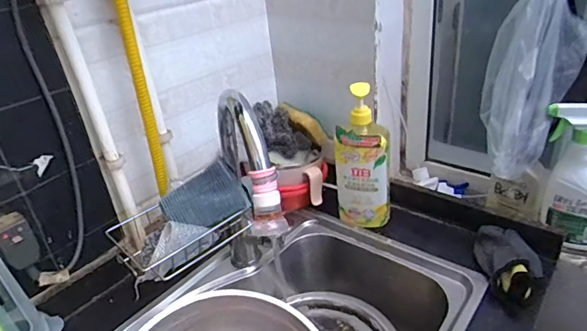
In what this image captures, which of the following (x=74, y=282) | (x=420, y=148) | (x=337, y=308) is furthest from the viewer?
(x=420, y=148)

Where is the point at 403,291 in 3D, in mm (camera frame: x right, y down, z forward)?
(195, 223, 758)

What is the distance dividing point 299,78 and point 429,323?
0.536m

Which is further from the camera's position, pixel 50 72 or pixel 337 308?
pixel 337 308

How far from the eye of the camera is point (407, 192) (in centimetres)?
82.4

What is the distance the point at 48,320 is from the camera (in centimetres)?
61.7

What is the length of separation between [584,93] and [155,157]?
0.662 m

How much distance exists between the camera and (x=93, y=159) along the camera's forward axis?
683 mm

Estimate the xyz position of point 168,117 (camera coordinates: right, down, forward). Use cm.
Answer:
(-21.5, -8.3, 76.6)

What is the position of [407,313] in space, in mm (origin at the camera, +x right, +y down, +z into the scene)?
(207, 268, 777)

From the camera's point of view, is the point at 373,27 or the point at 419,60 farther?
the point at 419,60

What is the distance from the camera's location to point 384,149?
72.1cm

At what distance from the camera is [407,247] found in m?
0.740

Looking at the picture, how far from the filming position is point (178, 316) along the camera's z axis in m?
0.532

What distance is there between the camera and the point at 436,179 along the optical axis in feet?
2.879

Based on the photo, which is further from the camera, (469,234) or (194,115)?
(194,115)

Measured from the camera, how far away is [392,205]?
843mm

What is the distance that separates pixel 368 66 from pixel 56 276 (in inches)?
23.78

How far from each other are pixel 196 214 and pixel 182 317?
5.79 inches

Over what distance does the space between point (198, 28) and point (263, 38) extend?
16.5cm

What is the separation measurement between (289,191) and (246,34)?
0.322m

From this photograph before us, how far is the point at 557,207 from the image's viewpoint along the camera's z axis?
0.684m

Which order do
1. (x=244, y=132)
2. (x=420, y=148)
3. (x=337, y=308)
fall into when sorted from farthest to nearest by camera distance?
1. (x=420, y=148)
2. (x=337, y=308)
3. (x=244, y=132)
